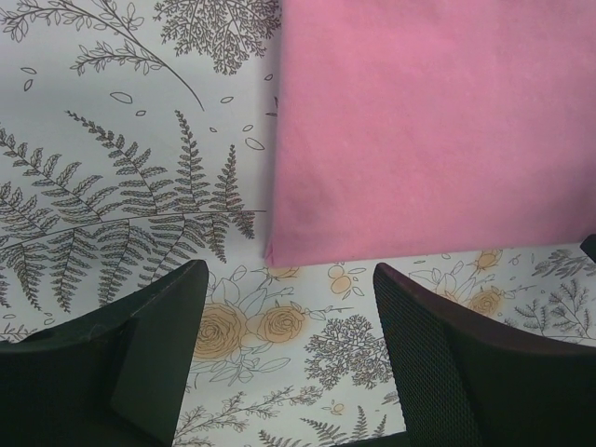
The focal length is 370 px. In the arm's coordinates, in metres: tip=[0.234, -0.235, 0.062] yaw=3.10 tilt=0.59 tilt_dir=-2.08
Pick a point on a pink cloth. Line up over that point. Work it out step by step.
Pink cloth: pixel (438, 123)
Going straight down, the gripper lands at: (268, 240)
Error right in the picture ≈ 0.085 m
Error up in the picture ≈ 0.055 m
Picture right, in the arm's axes = (cos(yaw), sin(yaw)) = (cos(3.10), sin(3.10)) = (-0.999, 0.042)
Picture up, in the arm's axes = (-sin(yaw), cos(yaw)) = (-0.042, -0.999)
Move = error right × picture right + error up × picture up = 0.085 × (-0.999, 0.042) + 0.055 × (-0.042, -0.999) = (-0.087, -0.051) m
Target = tip + move = (0.234, -0.235) + (-0.087, -0.051) = (0.147, -0.286) m
Length of the move = √((-0.087)² + (-0.051)²) = 0.101 m
Lined up before the move (within 0.02 m)? 0.101 ≥ 0.02, so no
